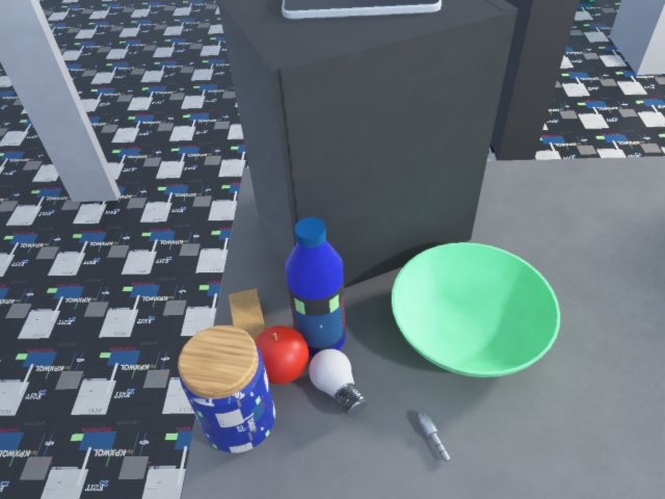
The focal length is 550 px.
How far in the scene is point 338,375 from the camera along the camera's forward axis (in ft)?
1.91

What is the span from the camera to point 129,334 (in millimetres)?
1826

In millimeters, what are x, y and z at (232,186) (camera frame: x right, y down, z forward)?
(-427, -268, 2331)

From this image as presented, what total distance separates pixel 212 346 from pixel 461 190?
36.1 centimetres

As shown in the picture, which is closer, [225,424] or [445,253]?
[225,424]

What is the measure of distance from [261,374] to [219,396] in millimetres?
45

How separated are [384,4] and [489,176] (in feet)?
1.31

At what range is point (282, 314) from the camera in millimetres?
692

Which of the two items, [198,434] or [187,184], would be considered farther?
[187,184]

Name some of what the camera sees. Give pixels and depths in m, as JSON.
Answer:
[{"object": "plug", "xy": [431, 434], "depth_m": 0.568}, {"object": "bulb", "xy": [337, 381], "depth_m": 0.581}, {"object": "box", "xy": [246, 312], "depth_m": 0.666}, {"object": "bottle", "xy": [316, 288], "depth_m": 0.554}]

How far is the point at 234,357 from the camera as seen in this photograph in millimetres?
503

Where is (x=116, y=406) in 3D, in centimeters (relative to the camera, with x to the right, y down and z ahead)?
(-64.8, 47.3, 164.5)

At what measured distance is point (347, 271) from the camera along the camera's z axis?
0.70 meters

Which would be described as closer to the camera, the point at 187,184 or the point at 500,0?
the point at 500,0

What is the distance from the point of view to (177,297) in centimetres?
192.5

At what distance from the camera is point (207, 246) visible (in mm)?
2091

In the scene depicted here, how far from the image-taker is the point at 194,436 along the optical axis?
58.6cm

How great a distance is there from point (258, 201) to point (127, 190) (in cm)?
175.6
